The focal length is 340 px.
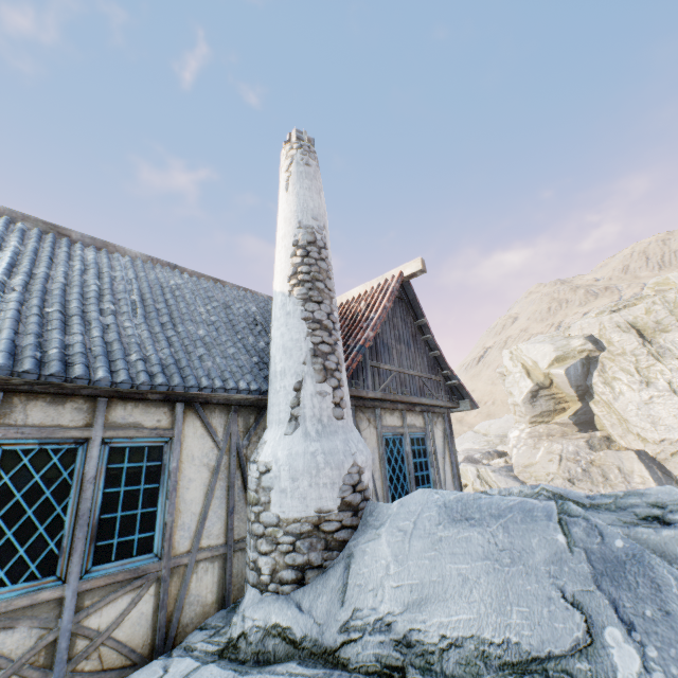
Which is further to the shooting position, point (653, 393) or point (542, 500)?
point (653, 393)

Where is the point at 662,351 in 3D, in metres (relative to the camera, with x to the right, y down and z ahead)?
(24.79, 0.93, 25.97)

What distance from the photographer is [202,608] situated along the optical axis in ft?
13.2

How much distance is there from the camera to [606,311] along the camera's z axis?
104 feet

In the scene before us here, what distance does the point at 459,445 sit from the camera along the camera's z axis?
4153 cm

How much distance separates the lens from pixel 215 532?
4352 millimetres

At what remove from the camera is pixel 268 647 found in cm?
326

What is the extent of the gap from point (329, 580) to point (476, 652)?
1513 millimetres

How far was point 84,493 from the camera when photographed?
11.5 feet

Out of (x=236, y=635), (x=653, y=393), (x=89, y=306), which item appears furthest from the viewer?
(x=653, y=393)

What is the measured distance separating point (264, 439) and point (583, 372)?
34.1 meters

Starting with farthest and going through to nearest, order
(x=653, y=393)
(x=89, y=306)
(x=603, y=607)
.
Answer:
(x=653, y=393), (x=89, y=306), (x=603, y=607)

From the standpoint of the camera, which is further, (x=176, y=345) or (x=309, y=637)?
(x=176, y=345)

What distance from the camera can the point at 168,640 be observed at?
12.1 feet

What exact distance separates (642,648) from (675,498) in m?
1.85

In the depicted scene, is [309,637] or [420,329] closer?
[309,637]

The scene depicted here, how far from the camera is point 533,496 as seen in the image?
4191 mm

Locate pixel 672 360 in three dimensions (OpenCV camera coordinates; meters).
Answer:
(24.80, 1.62, 25.23)

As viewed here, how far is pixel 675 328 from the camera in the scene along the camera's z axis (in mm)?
25953

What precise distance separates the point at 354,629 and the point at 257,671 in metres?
0.87

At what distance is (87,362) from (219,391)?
4.84ft

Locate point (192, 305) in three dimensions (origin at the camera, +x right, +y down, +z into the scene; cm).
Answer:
(-264, -60, 609)

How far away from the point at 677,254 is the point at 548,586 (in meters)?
108
